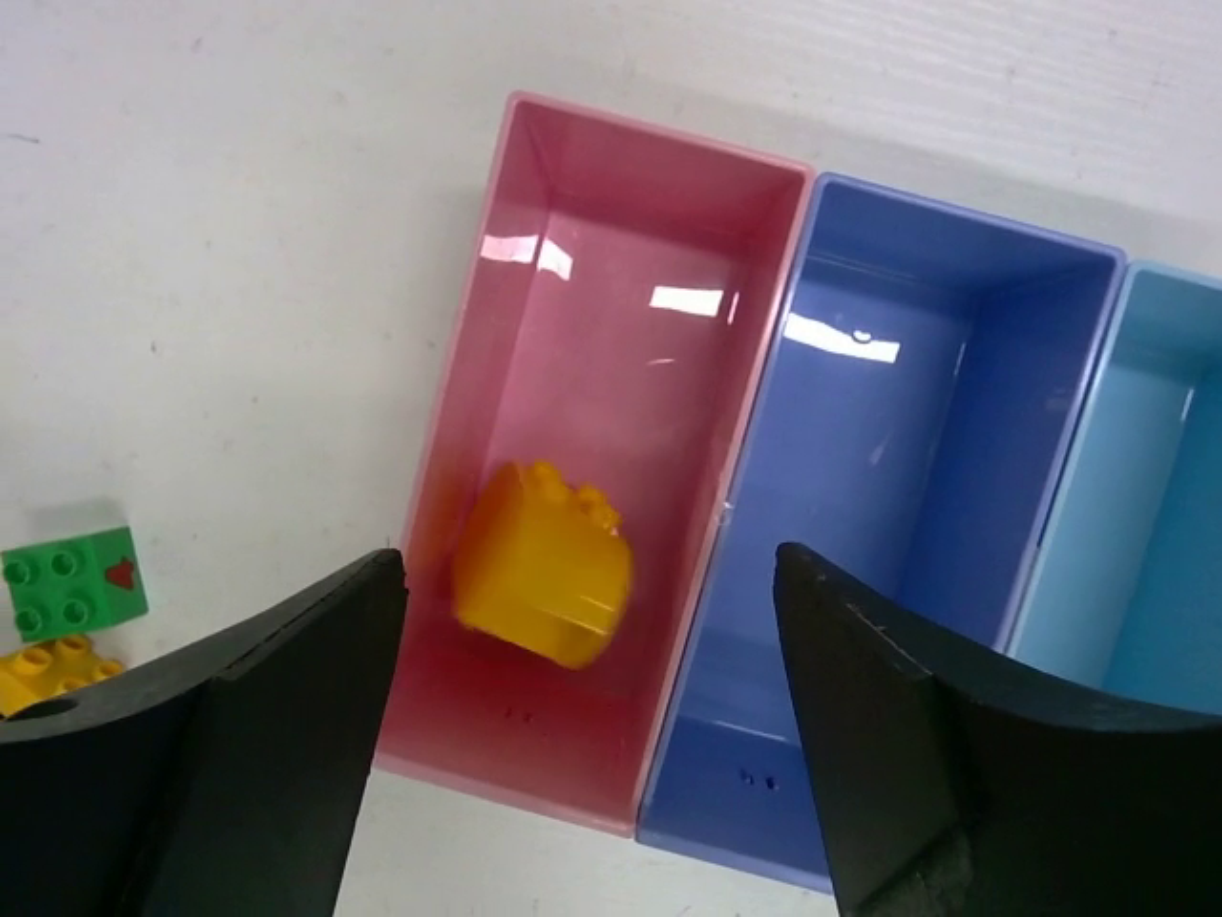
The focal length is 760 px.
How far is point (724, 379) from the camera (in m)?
0.233
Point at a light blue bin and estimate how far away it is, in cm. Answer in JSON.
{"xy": [1121, 606], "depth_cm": 24.5}
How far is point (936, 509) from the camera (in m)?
0.234
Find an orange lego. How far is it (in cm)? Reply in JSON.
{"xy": [541, 558], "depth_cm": 22.0}
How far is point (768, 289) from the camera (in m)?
0.183
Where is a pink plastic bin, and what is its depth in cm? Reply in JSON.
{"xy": [638, 243], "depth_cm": 24.3}
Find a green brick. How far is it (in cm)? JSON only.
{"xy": [69, 583], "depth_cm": 24.2}
